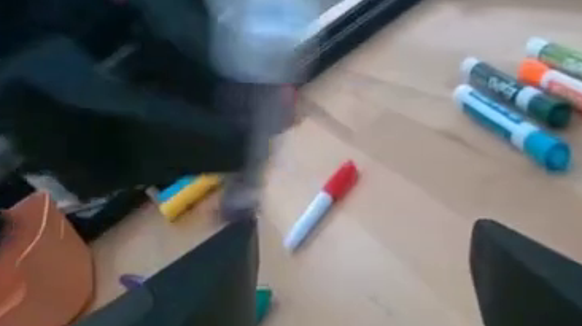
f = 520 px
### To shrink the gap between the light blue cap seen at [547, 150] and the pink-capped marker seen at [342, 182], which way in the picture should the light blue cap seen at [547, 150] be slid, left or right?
left

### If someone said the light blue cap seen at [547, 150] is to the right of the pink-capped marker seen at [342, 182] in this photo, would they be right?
yes

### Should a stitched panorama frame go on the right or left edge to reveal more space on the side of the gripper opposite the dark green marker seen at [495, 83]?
left

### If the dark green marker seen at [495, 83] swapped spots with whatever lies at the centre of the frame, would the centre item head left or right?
right

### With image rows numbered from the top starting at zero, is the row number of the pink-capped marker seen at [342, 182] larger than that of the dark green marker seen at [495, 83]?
yes

